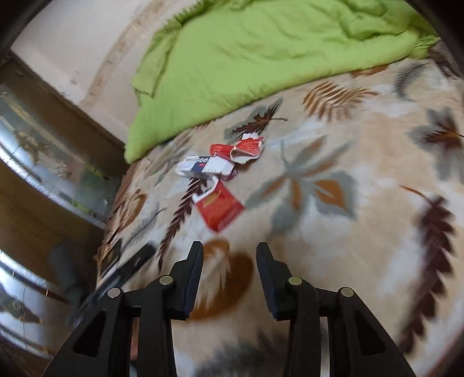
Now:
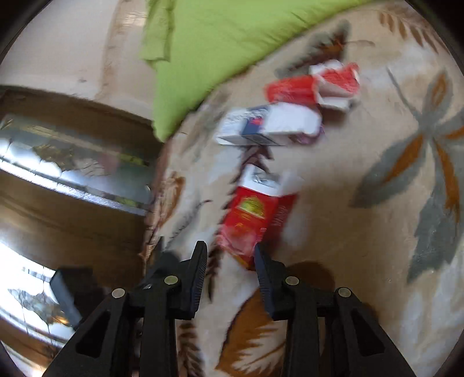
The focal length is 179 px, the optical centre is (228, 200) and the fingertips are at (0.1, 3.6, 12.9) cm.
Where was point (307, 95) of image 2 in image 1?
[227, 154]
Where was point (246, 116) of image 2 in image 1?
[197, 161]
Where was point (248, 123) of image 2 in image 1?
[198, 165]
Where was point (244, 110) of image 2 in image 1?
[197, 157]
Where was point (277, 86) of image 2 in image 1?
[216, 146]
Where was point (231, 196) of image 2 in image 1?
[180, 207]
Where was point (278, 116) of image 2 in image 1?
[212, 163]
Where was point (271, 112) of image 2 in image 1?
[209, 160]
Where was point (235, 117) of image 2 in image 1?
[191, 159]
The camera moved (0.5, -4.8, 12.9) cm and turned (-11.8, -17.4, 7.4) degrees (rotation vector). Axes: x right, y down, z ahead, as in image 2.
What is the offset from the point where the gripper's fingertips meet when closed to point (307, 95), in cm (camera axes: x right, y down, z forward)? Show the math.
Match in image 1: (227, 154)
Lens distortion: too large to triangulate
Depth by eye ≈ 10.4 cm
Right of the camera ≈ 5.8 cm
Down from the camera ≈ -7.7 cm
From the fingertips = (right, down, depth) − fingertips = (5.8, -7.7, 10.4) − (0.1, 3.6, 12.9) = (5.7, -11.3, -2.5) cm
Between the fingers? no
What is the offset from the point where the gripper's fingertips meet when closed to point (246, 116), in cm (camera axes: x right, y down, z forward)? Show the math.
Match in image 1: (197, 161)
Lens distortion: small
With the camera's turn undone = (197, 161) rotated by (11.8, 17.4, -7.4) degrees = (244, 122)
Disparity in y = 122 − 116 = 6 px, too small to triangulate
Depth by eye ≈ 16.4 cm
Right of the camera ≈ 1.7 cm
Down from the camera ≈ -8.4 cm
From the fingertips = (right, down, depth) − fingertips = (1.7, -8.4, 16.4) − (0.1, 3.6, 12.9) = (1.6, -12.0, 3.5) cm
Between the fingers? no
